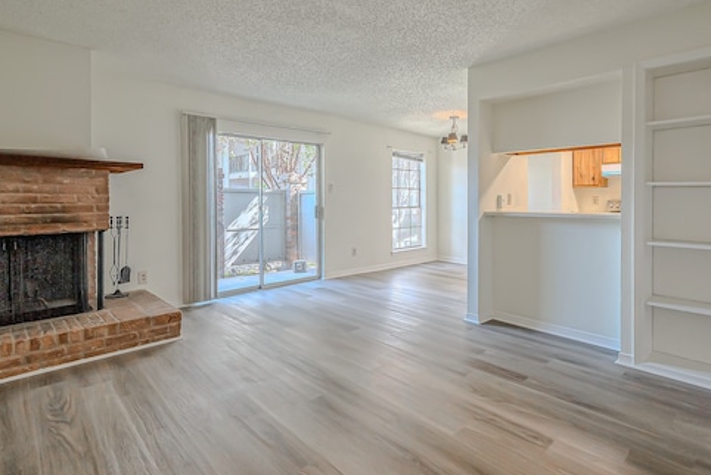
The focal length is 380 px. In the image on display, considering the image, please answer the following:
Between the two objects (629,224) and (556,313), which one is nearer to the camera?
(629,224)

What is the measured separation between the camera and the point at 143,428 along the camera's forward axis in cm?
229

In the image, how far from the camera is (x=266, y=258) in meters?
5.80

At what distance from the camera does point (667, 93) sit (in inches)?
101

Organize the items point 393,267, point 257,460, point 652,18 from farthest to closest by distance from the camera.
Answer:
point 393,267, point 652,18, point 257,460

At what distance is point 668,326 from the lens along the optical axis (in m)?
2.63

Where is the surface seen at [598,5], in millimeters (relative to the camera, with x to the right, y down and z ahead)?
(1647, -1574, 2343)

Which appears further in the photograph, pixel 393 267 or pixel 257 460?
pixel 393 267

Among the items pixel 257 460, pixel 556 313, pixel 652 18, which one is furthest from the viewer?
pixel 556 313

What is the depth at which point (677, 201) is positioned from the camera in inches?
101

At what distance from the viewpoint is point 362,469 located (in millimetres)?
1829

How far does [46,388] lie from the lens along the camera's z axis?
9.34 ft

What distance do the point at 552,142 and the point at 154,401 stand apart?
3.67 meters

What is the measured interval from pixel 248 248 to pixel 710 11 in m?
5.38

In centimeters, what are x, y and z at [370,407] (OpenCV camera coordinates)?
(11, 102, 235)

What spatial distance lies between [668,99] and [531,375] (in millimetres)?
2284

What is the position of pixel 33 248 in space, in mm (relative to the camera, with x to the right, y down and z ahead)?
(-2610, 78, 3517)

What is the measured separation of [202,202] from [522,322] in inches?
153

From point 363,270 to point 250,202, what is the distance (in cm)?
228

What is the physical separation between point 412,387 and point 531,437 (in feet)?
2.68

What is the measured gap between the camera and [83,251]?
372cm

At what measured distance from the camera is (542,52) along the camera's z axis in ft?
10.2

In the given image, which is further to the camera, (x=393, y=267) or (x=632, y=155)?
(x=393, y=267)
